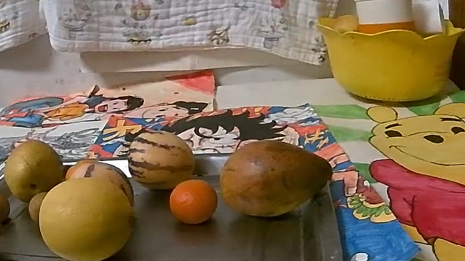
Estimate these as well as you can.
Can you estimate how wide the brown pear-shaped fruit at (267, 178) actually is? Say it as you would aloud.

Fifty millimetres

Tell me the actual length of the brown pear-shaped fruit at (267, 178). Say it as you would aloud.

Seventy-four millimetres

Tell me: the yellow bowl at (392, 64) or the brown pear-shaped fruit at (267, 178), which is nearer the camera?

The brown pear-shaped fruit

